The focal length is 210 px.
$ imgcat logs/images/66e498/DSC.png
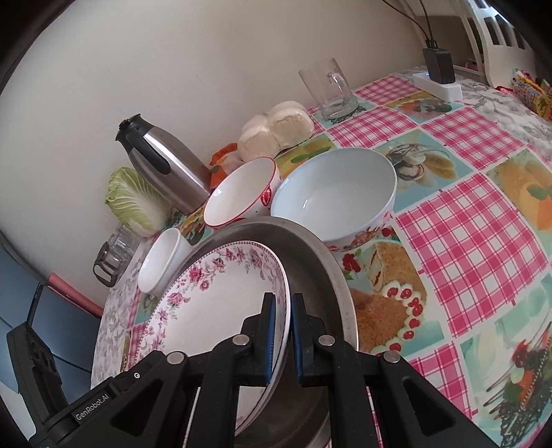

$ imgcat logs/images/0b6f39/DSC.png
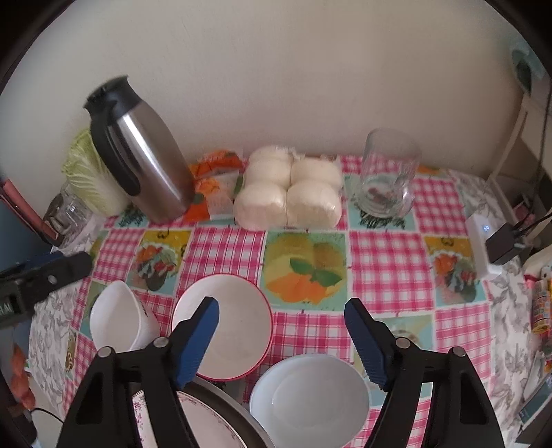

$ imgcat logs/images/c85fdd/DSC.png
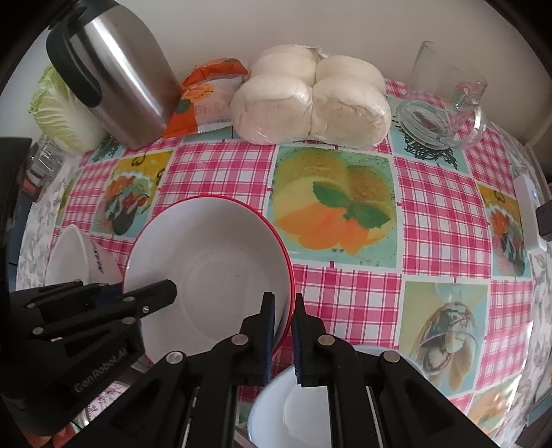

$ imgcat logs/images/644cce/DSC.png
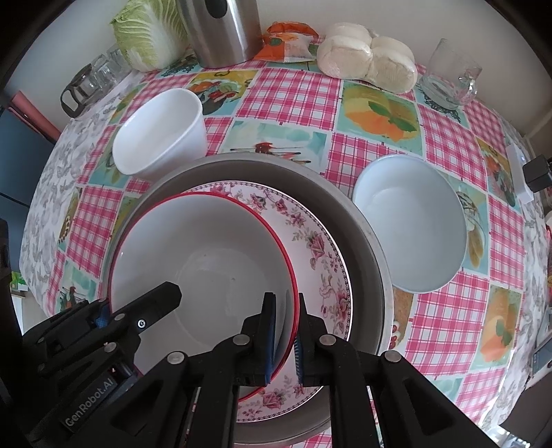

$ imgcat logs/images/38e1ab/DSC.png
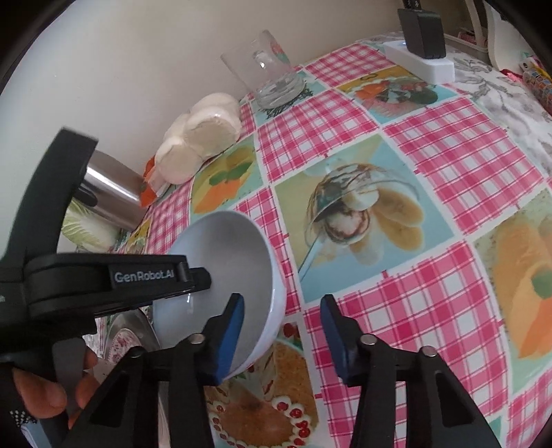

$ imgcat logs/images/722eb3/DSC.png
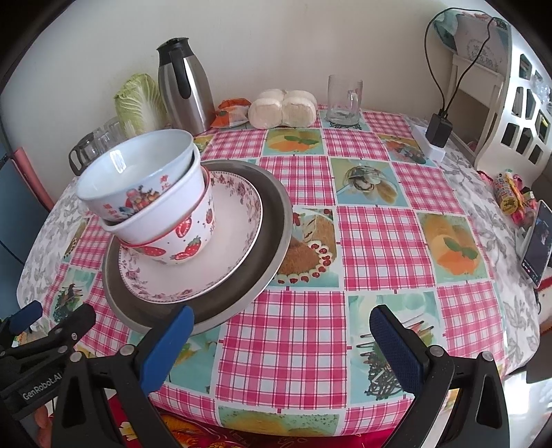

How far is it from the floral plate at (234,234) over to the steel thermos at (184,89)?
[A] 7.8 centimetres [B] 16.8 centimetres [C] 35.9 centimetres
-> [C] 35.9 centimetres
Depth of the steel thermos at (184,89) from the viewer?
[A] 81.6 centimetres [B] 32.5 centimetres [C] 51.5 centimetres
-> [B] 32.5 centimetres
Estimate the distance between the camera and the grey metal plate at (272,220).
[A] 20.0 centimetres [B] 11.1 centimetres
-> [A] 20.0 centimetres
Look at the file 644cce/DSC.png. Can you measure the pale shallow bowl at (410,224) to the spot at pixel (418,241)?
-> 1.7 centimetres
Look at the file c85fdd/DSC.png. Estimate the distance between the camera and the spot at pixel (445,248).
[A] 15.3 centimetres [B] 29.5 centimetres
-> [A] 15.3 centimetres
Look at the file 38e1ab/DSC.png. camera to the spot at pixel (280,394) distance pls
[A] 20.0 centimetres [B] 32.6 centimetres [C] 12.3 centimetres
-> [C] 12.3 centimetres
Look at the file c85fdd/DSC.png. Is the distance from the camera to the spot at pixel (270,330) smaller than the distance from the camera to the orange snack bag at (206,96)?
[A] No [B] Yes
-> [B] Yes
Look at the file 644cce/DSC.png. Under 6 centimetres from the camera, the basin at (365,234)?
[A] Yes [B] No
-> [B] No
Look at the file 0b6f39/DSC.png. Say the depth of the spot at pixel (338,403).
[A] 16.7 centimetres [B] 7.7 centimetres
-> [A] 16.7 centimetres
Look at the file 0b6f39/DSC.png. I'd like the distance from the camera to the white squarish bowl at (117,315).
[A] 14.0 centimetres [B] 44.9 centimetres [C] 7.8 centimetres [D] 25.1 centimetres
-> [D] 25.1 centimetres
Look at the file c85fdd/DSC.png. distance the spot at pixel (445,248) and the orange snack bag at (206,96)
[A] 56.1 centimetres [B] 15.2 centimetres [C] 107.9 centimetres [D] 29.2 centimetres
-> [D] 29.2 centimetres
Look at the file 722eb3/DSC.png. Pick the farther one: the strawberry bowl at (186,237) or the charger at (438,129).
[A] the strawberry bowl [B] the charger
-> [B] the charger
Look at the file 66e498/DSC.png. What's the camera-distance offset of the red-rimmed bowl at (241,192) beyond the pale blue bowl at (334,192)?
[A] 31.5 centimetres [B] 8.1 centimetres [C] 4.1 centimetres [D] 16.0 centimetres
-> [B] 8.1 centimetres
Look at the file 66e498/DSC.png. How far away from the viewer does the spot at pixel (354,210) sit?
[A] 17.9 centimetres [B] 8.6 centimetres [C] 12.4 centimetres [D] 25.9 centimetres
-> [A] 17.9 centimetres
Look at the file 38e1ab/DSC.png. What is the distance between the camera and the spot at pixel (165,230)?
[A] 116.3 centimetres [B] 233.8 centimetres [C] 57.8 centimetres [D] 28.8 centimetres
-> [D] 28.8 centimetres
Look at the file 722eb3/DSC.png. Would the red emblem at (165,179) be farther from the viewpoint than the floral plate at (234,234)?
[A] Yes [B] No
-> [B] No
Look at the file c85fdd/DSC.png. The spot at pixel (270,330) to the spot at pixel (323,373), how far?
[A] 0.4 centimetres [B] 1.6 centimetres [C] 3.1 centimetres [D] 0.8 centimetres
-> [C] 3.1 centimetres
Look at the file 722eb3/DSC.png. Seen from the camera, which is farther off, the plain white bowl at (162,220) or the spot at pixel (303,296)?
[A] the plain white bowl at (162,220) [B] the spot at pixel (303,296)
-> [B] the spot at pixel (303,296)
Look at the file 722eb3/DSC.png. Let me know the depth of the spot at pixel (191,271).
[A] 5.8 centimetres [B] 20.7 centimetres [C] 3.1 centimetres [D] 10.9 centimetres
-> [B] 20.7 centimetres
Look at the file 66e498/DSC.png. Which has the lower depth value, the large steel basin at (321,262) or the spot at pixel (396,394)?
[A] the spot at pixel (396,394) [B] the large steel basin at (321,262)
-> [A] the spot at pixel (396,394)
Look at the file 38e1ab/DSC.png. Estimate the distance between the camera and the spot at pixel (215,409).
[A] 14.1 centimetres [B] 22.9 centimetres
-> [A] 14.1 centimetres
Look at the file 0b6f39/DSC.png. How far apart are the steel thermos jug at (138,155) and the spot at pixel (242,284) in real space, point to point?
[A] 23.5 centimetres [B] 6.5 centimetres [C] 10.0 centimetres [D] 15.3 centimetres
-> [A] 23.5 centimetres
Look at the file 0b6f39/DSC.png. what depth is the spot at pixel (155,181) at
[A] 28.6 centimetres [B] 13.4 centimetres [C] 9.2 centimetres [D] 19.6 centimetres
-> [A] 28.6 centimetres
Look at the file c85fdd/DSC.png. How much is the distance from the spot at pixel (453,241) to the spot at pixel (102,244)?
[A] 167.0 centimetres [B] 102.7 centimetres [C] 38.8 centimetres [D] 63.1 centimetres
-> [C] 38.8 centimetres
